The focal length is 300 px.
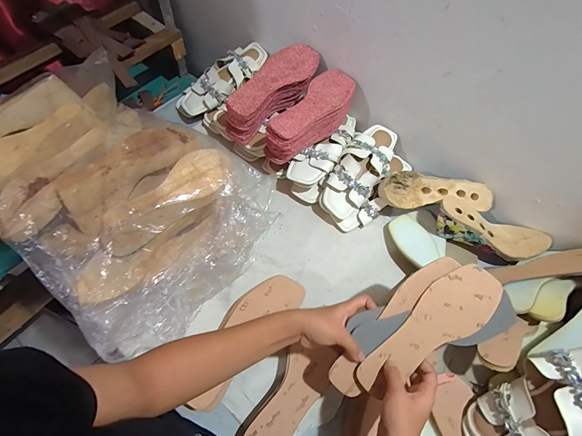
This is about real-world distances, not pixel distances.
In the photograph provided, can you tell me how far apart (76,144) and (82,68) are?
23.9 centimetres

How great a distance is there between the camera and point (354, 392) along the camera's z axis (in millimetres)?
418

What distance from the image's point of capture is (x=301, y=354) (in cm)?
50.1

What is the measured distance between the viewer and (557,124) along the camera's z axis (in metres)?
0.491

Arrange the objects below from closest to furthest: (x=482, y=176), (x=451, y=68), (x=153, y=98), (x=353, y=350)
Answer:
1. (x=353, y=350)
2. (x=451, y=68)
3. (x=482, y=176)
4. (x=153, y=98)

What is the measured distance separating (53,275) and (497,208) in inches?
32.28

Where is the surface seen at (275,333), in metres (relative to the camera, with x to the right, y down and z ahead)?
(-0.020, 0.148, 0.387)

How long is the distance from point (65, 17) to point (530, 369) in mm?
1230

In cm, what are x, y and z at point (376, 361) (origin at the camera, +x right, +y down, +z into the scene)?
(11.6, 19.4, 41.0)

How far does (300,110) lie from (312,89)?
0.236ft

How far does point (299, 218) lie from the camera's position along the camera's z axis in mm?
675

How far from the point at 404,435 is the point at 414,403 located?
36 mm

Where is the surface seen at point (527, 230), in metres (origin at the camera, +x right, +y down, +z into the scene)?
(0.497, 0.026, 0.634)

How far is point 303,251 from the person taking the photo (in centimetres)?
64.2

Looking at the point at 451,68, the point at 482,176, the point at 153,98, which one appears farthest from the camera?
the point at 153,98

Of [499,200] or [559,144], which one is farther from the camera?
[499,200]

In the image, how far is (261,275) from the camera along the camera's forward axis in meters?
0.602

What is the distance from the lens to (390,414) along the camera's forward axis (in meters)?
0.354

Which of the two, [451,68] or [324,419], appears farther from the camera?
[451,68]

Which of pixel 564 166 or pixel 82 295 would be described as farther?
pixel 564 166

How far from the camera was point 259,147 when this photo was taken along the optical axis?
683 mm

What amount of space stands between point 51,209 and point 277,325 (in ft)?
1.152

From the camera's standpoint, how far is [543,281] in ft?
1.749
